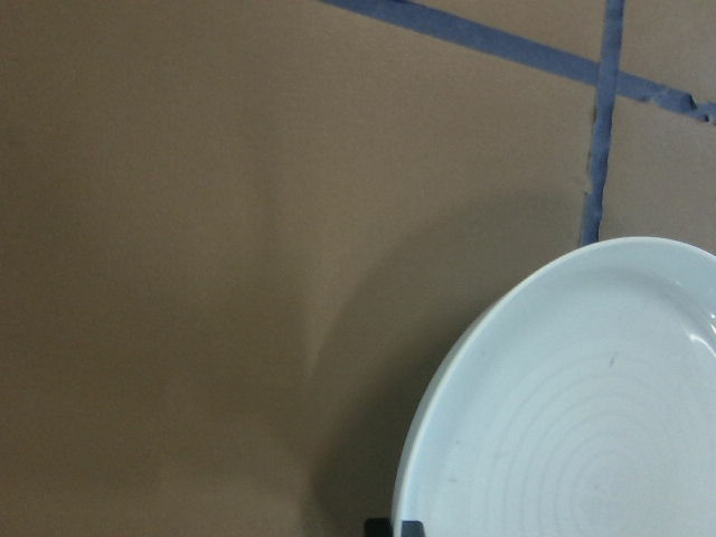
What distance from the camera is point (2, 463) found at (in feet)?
0.461

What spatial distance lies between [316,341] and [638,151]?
0.513ft

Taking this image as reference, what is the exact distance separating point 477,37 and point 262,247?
0.109 metres

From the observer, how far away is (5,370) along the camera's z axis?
5.52 inches

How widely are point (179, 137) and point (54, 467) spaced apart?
0.100 metres

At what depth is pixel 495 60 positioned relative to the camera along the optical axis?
0.626 feet

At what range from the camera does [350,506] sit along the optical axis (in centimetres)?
17.6

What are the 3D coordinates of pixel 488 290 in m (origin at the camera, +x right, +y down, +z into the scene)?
(0.048, 0.007, 0.193)

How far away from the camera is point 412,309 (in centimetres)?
18.2

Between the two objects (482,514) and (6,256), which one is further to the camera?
(482,514)

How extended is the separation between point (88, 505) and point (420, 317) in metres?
0.116

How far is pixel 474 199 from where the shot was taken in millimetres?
190

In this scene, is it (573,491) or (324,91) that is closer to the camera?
(324,91)

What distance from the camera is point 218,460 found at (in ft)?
0.527

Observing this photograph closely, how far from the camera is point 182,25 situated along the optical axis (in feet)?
0.503

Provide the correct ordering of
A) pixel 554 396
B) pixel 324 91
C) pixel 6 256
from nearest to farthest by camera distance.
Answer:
pixel 6 256 < pixel 324 91 < pixel 554 396

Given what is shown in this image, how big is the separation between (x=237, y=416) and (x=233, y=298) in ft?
0.122

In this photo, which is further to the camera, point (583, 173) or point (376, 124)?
point (583, 173)

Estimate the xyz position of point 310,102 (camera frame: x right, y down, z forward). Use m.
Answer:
(-0.015, -0.054, 0.167)

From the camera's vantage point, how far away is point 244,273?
0.162 meters

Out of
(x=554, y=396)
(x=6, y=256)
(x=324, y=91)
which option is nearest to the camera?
(x=6, y=256)

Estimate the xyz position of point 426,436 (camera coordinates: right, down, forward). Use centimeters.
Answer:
(2.3, 5.5, 17.2)

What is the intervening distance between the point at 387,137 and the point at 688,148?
14.3 cm
